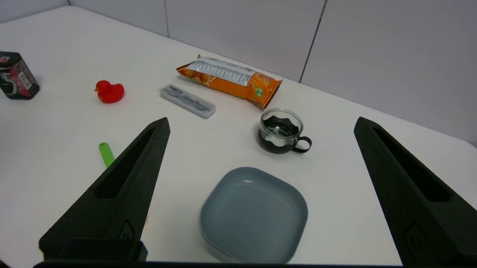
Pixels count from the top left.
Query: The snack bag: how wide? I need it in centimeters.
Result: Approximately 6.8 centimeters.
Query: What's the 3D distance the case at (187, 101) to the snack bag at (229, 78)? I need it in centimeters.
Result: Around 10.2 centimeters.
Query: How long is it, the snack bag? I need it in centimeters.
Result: Approximately 20.5 centimeters.
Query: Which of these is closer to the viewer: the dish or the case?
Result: The dish is closer.
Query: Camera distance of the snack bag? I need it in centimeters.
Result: Estimated at 51.1 centimeters.
